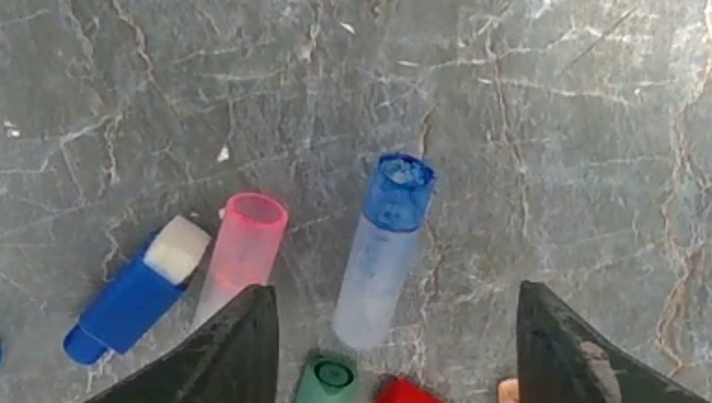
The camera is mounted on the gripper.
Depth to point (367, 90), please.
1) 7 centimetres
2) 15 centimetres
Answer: 2)
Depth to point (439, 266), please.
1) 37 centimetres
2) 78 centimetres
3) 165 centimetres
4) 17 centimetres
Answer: 4)
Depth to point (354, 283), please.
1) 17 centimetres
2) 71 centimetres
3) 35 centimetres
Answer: 1)
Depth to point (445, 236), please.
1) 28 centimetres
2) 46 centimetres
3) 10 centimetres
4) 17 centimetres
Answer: 4)
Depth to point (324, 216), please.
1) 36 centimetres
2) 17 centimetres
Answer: 2)
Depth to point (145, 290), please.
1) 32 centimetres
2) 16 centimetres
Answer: 2)
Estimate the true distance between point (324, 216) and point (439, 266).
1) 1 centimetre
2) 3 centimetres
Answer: 2)
